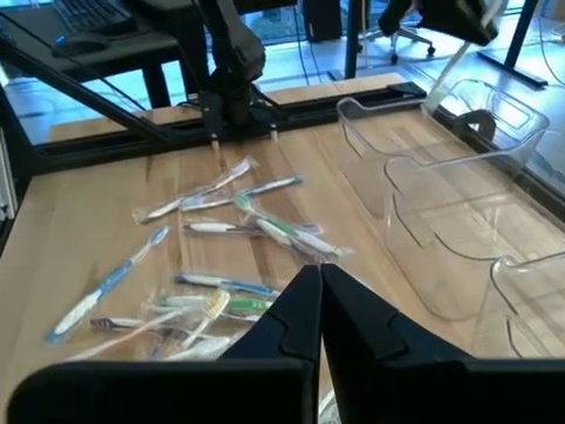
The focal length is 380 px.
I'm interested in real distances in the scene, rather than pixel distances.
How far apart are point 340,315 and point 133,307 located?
0.390 meters

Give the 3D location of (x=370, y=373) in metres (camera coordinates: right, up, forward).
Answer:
(0.014, -0.026, 0.062)

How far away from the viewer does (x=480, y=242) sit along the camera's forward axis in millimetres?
473

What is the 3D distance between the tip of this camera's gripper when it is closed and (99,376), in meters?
0.080

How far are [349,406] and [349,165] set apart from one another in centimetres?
55.8

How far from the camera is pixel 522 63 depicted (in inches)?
119.89

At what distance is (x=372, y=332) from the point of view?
0.065 metres

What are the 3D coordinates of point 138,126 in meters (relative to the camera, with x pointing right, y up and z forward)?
(-0.239, 0.142, 0.635)

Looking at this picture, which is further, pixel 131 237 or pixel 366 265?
pixel 131 237

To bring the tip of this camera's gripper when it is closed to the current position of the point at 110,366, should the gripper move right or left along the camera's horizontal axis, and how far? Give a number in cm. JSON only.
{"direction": "left", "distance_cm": 2.8}

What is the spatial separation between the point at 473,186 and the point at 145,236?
1.546ft

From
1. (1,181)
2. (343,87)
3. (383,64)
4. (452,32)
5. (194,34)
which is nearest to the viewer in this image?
(452,32)

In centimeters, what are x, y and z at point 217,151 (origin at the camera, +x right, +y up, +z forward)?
(-11.2, 10.4, 66.0)

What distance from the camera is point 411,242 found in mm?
479

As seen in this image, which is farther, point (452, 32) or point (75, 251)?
point (75, 251)

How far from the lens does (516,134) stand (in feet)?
1.857

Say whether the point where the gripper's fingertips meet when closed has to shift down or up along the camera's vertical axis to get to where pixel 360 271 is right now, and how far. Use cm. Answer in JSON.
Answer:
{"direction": "down", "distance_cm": 5.1}

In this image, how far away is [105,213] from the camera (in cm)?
54.3

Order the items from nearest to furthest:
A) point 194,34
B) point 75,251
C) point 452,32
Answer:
1. point 452,32
2. point 75,251
3. point 194,34

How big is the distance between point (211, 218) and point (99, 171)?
0.237 meters

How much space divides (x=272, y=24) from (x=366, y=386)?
3.744 meters

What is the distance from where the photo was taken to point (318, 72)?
2.988 meters

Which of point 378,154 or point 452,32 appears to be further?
point 378,154

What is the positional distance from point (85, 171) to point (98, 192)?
0.071 metres

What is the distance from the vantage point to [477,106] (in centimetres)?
63.6

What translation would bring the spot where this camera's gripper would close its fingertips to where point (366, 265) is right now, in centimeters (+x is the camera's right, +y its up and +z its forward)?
(8.8, -4.5, 34.3)

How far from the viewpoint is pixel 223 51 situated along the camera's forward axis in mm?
596
